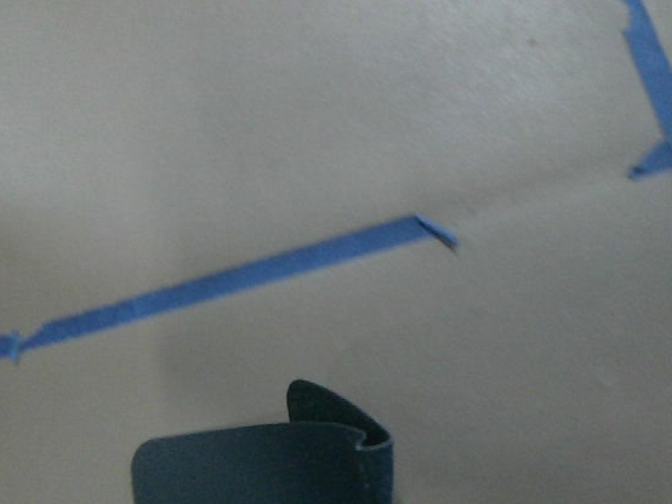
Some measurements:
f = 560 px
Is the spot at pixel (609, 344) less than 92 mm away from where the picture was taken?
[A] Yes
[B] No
[B] No
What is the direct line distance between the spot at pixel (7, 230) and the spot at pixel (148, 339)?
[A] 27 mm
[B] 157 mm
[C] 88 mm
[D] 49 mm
[C] 88 mm
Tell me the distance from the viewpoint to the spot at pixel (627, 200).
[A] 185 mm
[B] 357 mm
[A] 185 mm
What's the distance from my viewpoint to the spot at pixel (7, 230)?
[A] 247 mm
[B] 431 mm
[A] 247 mm
